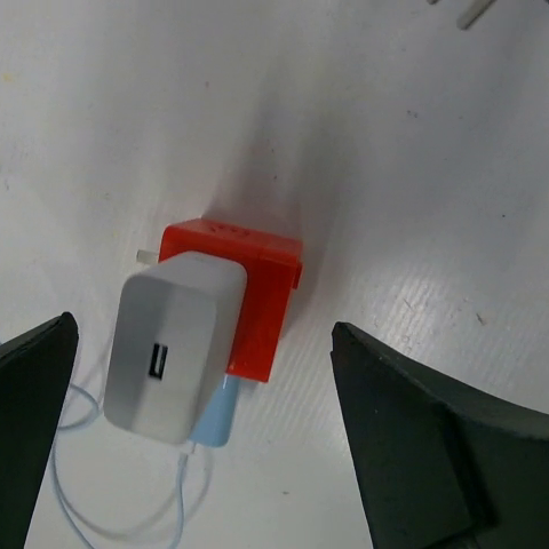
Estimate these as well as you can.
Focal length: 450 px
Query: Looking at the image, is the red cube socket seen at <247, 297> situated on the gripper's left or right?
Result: Easy: right.
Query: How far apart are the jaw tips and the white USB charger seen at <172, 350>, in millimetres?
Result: 14 mm from the fingertips.
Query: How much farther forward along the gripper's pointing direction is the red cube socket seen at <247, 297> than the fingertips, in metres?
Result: Looks like 0.033 m.
